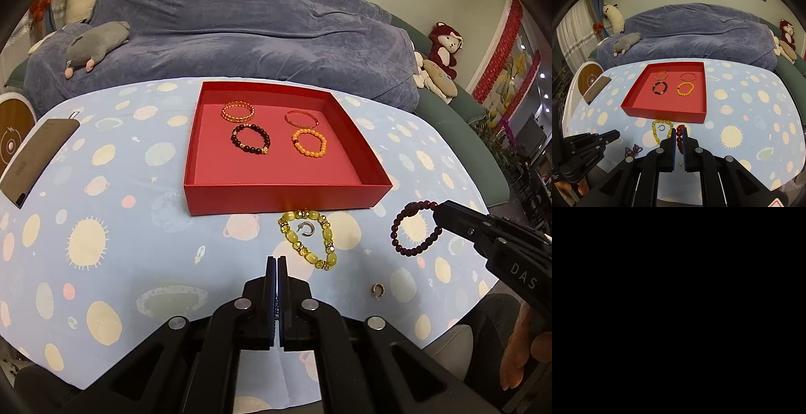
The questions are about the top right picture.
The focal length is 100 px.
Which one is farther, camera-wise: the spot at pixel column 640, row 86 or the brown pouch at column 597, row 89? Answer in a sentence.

Between the spot at pixel column 640, row 86 and the brown pouch at column 597, row 89, the one lying at greater depth is the brown pouch at column 597, row 89.

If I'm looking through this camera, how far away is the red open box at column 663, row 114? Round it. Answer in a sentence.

The range from the camera to the red open box at column 663, row 114 is 24 cm.

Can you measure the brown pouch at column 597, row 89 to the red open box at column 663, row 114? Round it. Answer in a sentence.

The 3D distance between the brown pouch at column 597, row 89 and the red open box at column 663, row 114 comes to 48 cm.

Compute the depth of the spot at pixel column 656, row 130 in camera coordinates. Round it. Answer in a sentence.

The spot at pixel column 656, row 130 has a depth from the camera of 26 cm.

